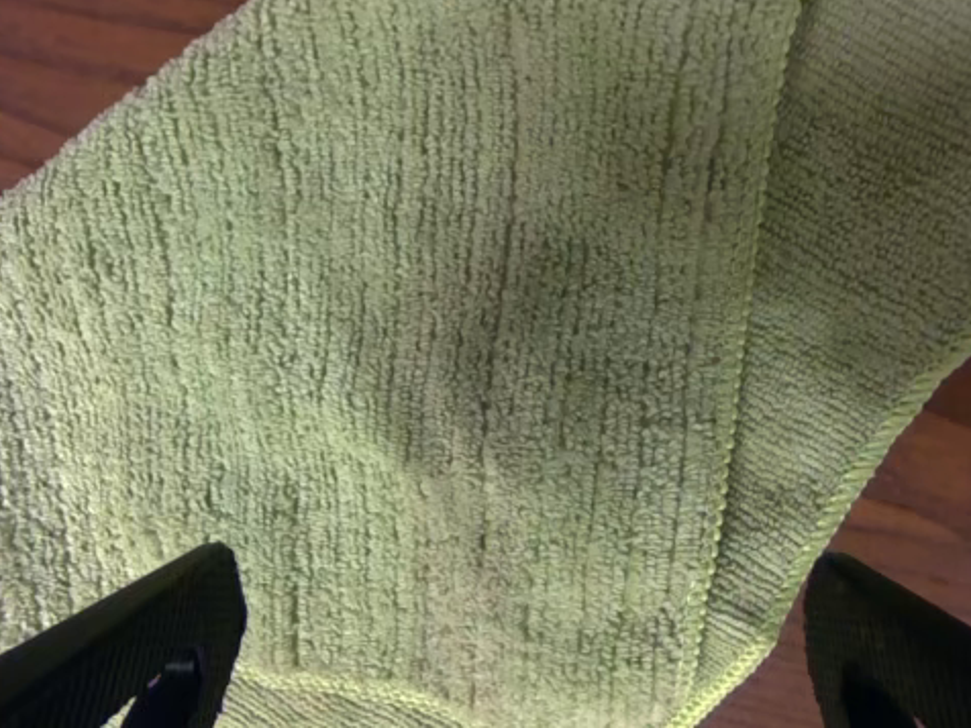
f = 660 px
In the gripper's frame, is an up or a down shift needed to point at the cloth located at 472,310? up
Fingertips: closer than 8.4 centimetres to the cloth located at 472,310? yes
